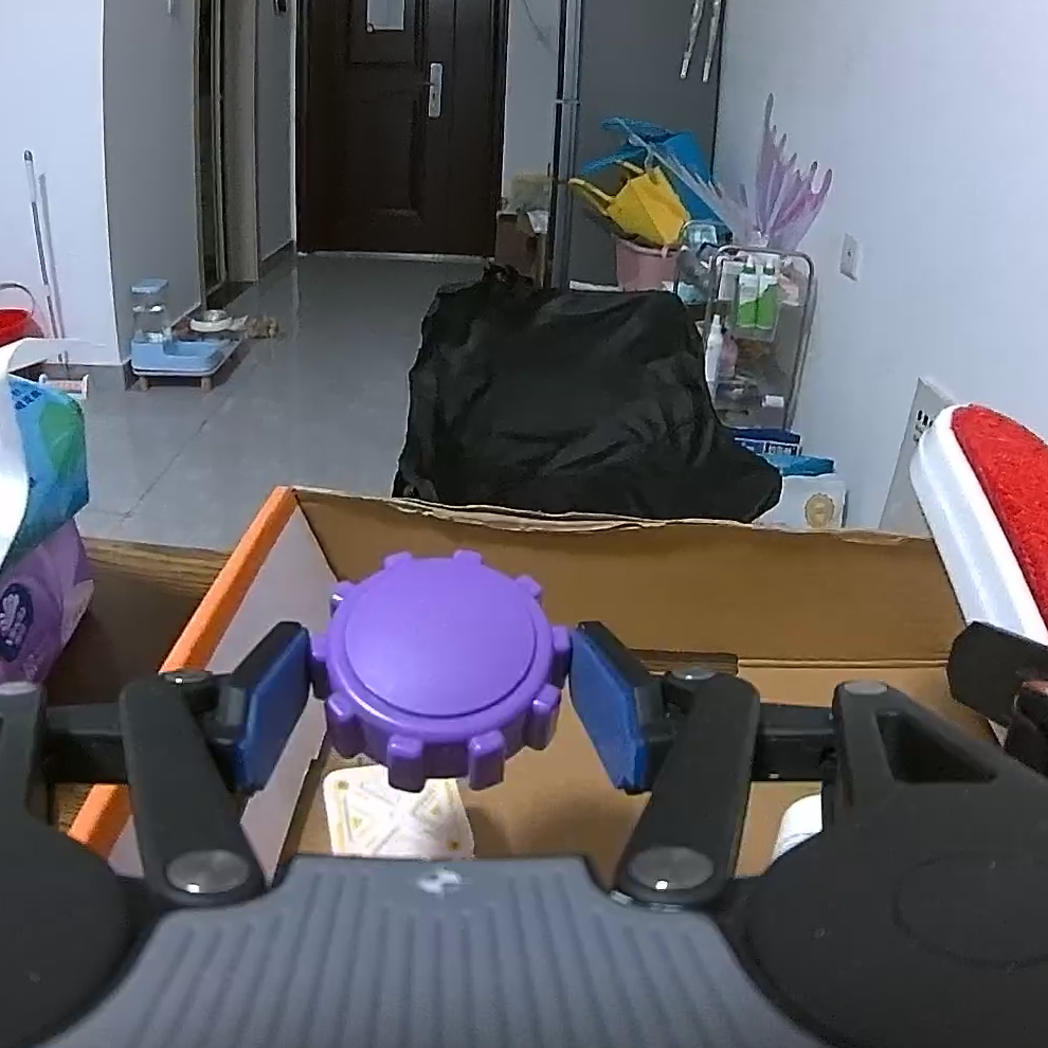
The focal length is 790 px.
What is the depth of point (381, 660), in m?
0.14
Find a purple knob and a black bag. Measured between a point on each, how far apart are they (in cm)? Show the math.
Purple knob: at (437, 664), depth ≈ 14.3 cm
Black bag: at (549, 401), depth ≈ 132.2 cm
Difference in the image plane ≈ 21.4 cm
Depth difference = 132.2 − 14.3 = 117.9 cm
Straight-line distance = √(difference in the image plane² + depth difference²) = √(21.4² + 117.9²) = 119.8 cm
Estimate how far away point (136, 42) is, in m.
2.31
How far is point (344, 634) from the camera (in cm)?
14.9
